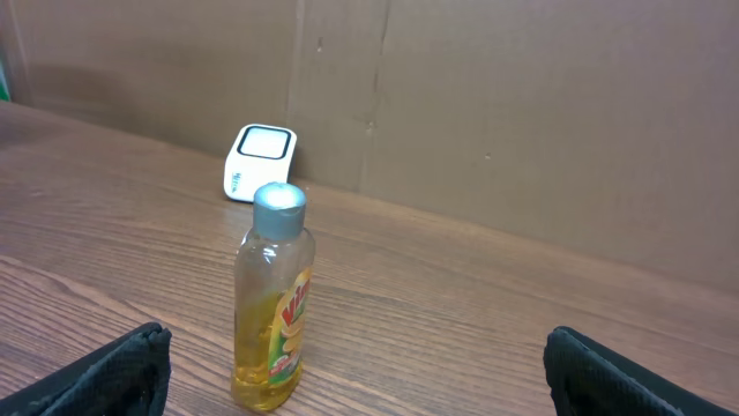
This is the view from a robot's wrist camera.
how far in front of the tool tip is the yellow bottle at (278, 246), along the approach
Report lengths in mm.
Approximately 121 mm

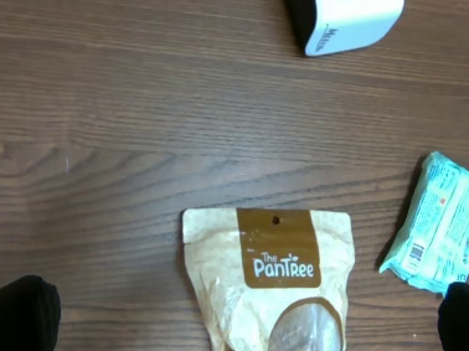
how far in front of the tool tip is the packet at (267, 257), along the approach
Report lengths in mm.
Approximately 177 mm

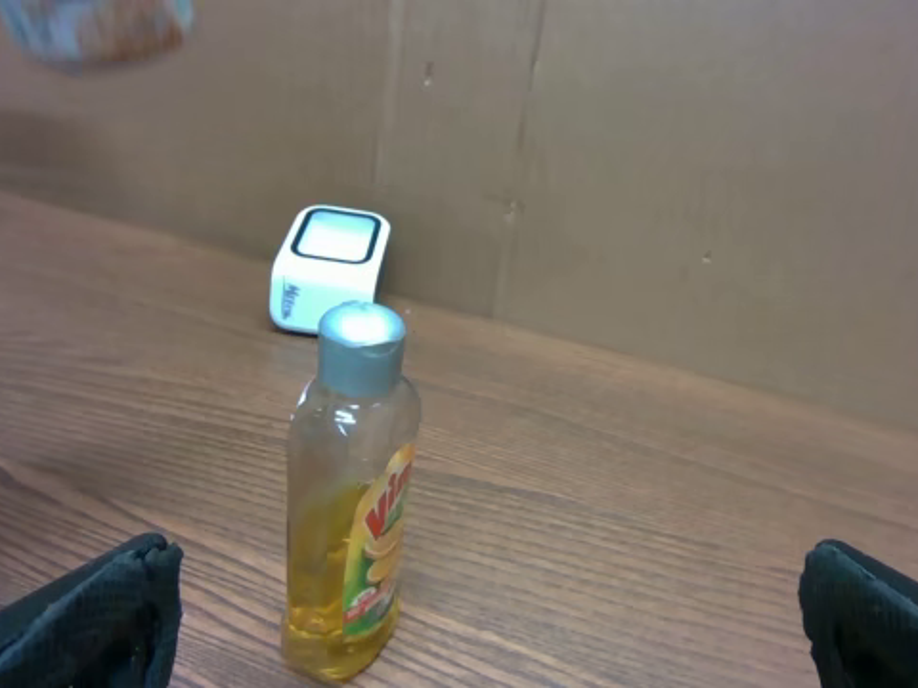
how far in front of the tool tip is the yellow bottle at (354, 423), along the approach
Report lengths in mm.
Approximately 118 mm

